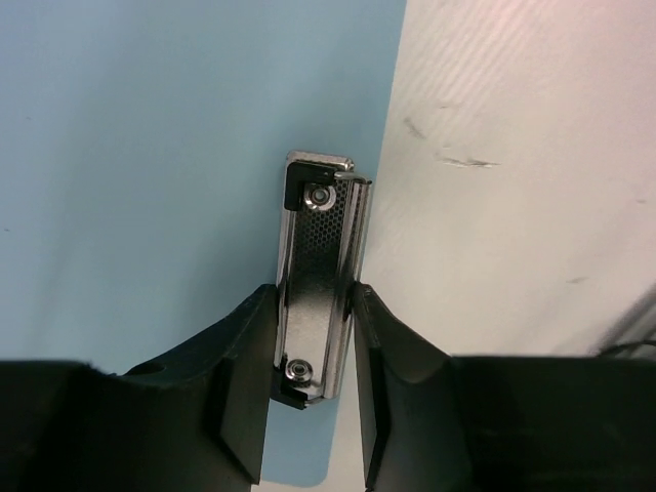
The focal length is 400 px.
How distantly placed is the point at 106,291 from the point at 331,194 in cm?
14.3

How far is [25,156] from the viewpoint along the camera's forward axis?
7.14 inches

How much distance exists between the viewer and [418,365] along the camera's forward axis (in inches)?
2.98

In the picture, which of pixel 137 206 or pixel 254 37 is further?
pixel 137 206

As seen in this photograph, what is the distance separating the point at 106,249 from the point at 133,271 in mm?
17

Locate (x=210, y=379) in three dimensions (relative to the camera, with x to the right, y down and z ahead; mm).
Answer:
(-21, 23, 71)

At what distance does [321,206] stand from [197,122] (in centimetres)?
7.7

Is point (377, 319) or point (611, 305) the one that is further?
point (611, 305)

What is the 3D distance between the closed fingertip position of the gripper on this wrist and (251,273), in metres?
0.063

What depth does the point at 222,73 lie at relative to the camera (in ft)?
0.546

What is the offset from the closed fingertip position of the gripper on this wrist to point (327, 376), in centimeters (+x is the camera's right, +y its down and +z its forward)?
(0.5, 3.2, 0.6)

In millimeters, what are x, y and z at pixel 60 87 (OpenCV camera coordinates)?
(-116, -70, 170)

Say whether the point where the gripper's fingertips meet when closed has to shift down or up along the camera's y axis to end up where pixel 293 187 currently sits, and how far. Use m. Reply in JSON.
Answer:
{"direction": "up", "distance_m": 0.039}

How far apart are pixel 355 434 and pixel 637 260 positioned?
0.181m

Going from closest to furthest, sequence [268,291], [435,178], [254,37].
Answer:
[268,291], [254,37], [435,178]

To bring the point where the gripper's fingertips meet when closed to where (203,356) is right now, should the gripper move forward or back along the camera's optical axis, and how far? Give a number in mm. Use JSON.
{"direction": "back", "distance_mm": 66}

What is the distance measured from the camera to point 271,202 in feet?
0.613

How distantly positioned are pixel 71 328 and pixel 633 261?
29.8cm

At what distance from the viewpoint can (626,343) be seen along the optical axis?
0.214 meters

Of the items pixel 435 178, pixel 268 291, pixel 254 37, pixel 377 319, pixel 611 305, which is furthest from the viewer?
pixel 611 305

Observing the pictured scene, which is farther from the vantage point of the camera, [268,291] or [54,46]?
[54,46]

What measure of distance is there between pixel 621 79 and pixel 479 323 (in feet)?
0.418

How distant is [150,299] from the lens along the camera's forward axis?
0.210 meters

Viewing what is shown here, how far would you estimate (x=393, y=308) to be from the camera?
210 mm

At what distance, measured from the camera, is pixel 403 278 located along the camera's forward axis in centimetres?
20.3

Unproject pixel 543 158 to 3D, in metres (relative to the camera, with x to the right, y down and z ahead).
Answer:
(0.096, -0.042, 0.179)

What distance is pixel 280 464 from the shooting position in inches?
10.01
